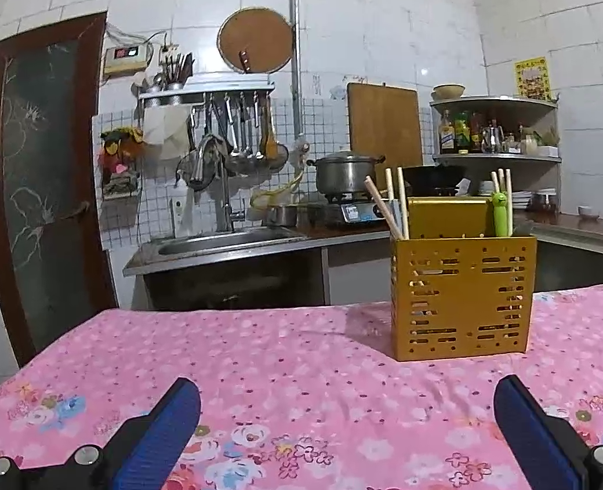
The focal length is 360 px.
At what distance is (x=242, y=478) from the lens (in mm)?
202

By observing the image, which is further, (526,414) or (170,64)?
(170,64)

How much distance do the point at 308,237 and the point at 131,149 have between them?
2.764ft

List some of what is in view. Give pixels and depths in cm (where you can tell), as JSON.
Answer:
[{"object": "sink", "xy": [229, 242]}, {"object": "steel pot", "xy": [342, 173], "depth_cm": 135.6}, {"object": "pink floral cloth", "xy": [322, 434], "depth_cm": 24.6}, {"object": "dark door", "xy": [41, 190]}, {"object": "mustard-yellow perforated utensil holder", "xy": [462, 297], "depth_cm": 33.0}, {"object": "green-handled utensil", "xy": [500, 210], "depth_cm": 36.7}]

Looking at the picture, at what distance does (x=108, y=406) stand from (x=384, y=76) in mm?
1909

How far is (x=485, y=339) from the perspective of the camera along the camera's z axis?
333 millimetres

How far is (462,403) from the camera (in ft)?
0.844

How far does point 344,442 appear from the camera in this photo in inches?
9.21

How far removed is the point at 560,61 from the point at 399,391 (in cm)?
212.2

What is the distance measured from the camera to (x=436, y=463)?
19.7 centimetres

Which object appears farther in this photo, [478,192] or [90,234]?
[478,192]

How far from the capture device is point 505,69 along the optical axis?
5.979 feet

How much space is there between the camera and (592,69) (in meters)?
1.247

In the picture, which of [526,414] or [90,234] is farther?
[90,234]

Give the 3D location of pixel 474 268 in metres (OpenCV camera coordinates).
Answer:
(0.169, 0.020, 0.323)

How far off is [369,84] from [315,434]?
5.865ft

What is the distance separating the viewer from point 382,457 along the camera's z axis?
0.211 meters

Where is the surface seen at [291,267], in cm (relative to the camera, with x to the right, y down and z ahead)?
(-3.4, 7.5, 120.1)
